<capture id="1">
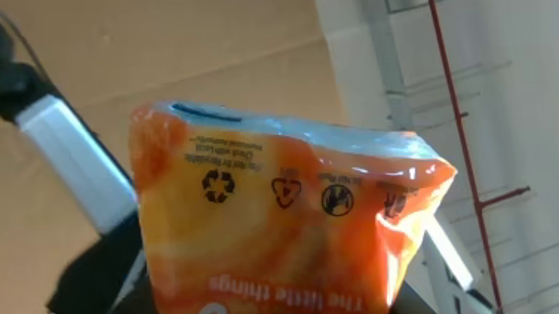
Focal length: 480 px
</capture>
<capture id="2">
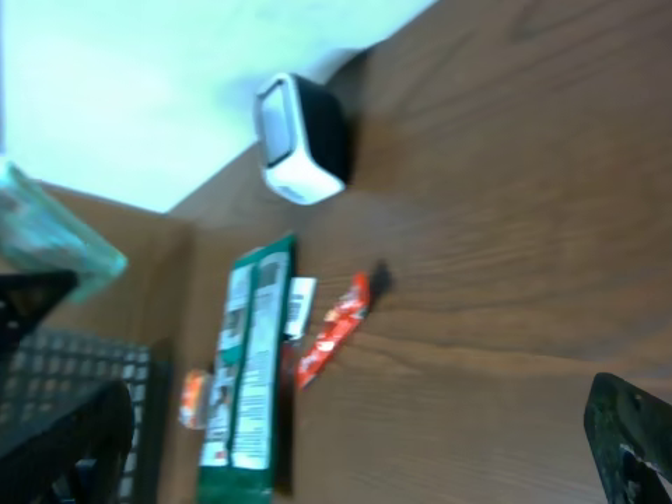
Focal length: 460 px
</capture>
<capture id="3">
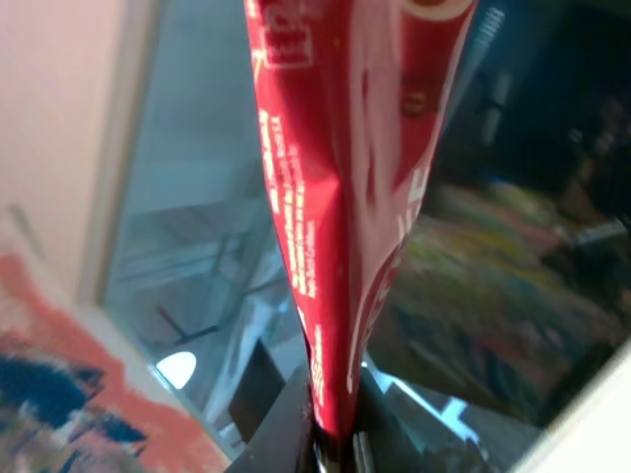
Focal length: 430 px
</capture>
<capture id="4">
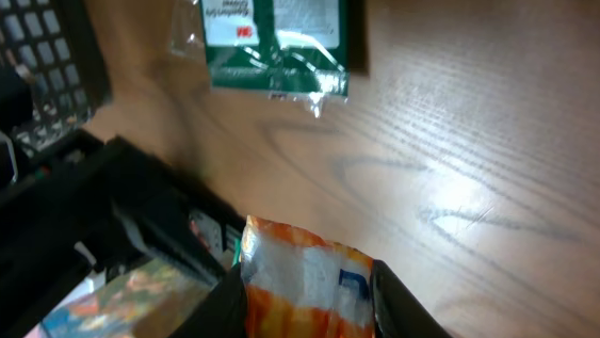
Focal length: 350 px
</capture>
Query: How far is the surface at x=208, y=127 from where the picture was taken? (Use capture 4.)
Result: roughly 0.45 metres
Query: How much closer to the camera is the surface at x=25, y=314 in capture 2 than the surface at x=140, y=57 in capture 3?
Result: 0.59 metres
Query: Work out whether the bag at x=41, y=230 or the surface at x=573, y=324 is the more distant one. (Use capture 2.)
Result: the bag at x=41, y=230
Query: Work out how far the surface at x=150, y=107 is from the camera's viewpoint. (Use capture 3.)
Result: roughly 1.09 metres
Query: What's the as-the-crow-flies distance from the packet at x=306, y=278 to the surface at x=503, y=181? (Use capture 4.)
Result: roughly 0.22 metres
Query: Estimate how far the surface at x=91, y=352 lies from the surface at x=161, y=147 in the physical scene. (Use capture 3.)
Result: roughly 0.61 metres
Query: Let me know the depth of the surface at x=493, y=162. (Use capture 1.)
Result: roughly 2.15 metres
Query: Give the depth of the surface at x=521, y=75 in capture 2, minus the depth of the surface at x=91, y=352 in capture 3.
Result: -0.90 metres
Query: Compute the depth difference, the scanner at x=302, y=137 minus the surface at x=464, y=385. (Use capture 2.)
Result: roughly 0.15 metres
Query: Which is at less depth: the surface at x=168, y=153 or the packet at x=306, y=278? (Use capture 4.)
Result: the packet at x=306, y=278
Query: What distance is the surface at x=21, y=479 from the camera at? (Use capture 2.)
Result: roughly 0.07 metres
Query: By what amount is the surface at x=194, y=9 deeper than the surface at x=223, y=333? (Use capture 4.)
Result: roughly 0.28 metres
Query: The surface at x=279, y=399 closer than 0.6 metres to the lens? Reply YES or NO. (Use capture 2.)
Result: YES
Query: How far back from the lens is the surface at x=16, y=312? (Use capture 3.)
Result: roughly 1.22 metres
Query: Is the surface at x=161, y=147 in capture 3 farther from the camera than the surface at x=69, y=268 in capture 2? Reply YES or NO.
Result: YES
